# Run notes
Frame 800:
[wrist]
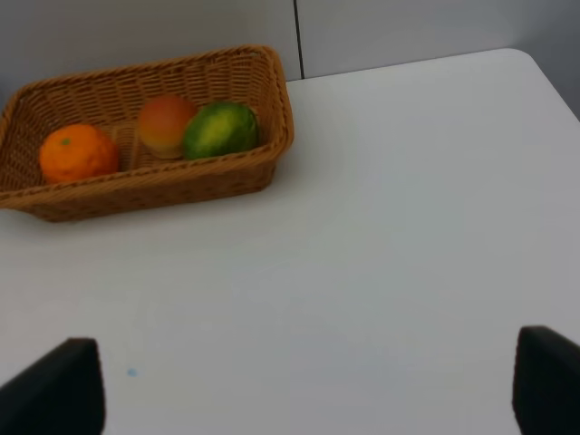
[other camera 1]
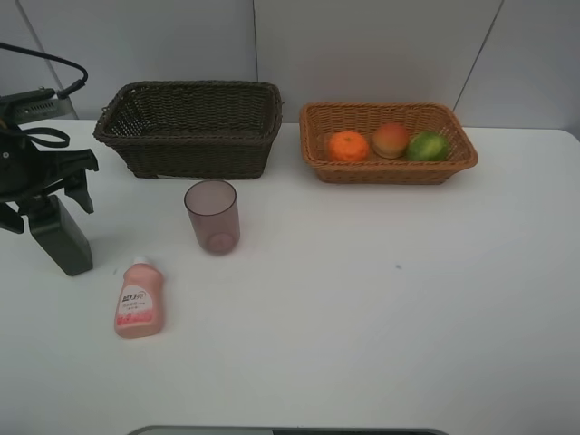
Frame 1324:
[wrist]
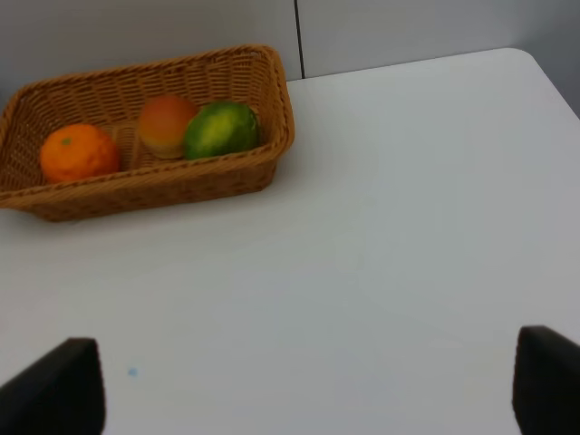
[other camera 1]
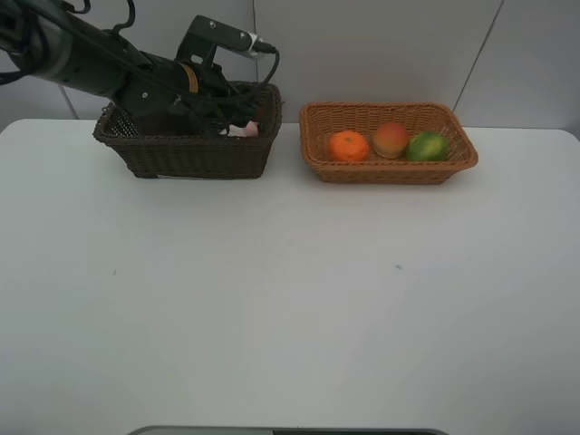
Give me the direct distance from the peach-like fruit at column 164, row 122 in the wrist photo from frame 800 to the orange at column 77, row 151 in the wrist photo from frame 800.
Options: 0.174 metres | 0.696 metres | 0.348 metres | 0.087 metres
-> 0.087 metres
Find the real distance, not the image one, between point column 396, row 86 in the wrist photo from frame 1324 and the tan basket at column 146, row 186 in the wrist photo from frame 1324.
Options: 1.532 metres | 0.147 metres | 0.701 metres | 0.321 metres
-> 0.321 metres
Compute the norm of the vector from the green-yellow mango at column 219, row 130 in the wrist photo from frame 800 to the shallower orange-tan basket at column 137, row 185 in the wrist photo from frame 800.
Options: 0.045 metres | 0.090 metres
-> 0.090 metres
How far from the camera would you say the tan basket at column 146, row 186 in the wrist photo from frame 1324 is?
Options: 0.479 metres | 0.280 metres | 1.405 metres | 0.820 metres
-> 0.479 metres
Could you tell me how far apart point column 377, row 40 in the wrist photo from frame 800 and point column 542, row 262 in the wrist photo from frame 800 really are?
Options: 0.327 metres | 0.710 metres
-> 0.327 metres
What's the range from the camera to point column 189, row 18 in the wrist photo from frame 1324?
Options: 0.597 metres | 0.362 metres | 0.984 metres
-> 0.597 metres
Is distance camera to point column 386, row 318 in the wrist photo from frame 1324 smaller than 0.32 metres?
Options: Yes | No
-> No
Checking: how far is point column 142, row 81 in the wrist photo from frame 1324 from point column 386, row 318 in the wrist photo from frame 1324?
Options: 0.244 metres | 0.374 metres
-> 0.374 metres
